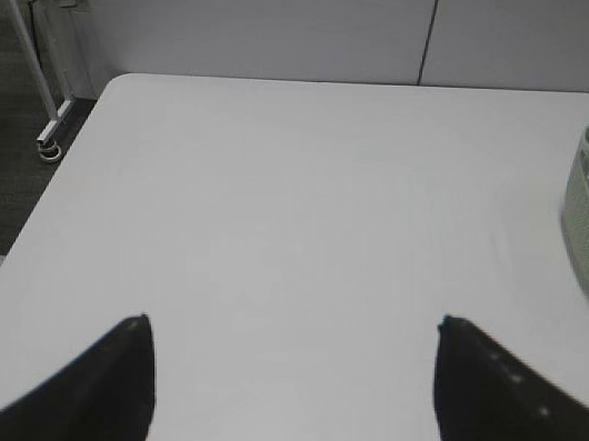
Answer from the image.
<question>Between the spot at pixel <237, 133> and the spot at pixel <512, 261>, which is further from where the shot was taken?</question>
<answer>The spot at pixel <237, 133> lies farther out.</answer>
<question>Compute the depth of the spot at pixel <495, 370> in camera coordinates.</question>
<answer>Approximately 9.4 centimetres.</answer>
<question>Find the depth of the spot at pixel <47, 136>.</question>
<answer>That's 142.6 centimetres.</answer>
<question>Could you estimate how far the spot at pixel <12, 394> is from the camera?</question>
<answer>Close to 39.7 centimetres.</answer>
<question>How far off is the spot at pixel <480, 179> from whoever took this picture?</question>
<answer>Estimated at 56.3 centimetres.</answer>
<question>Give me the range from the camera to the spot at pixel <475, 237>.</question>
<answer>I'd estimate 51.0 centimetres.</answer>
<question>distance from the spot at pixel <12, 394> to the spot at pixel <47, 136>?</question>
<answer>My estimate is 117.4 centimetres.</answer>
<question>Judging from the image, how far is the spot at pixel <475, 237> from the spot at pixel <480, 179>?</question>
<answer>About 8.2 centimetres.</answer>
